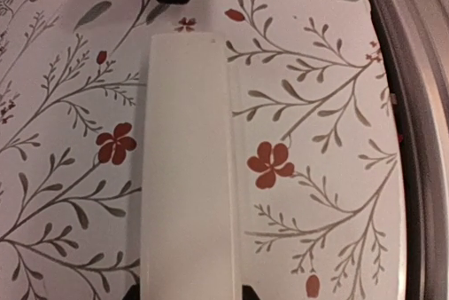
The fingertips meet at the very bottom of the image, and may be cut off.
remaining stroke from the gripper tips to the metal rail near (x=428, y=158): 34 mm
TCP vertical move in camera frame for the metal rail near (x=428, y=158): up
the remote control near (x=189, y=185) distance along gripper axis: 13 mm
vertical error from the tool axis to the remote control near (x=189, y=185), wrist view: 38 mm up
